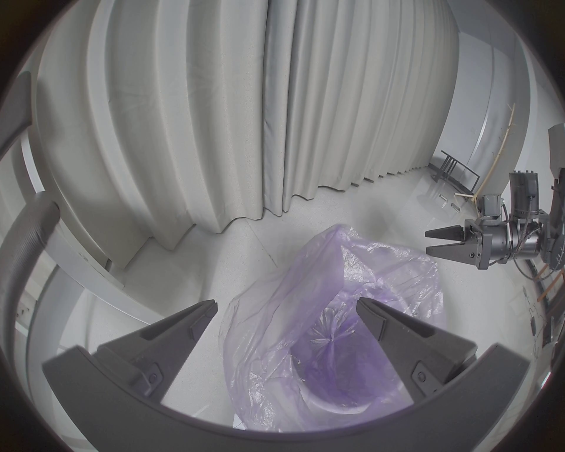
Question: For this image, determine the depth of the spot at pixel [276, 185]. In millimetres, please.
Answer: 566 millimetres

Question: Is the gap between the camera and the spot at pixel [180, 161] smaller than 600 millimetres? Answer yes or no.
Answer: Yes

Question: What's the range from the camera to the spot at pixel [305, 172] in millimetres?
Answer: 699 millimetres

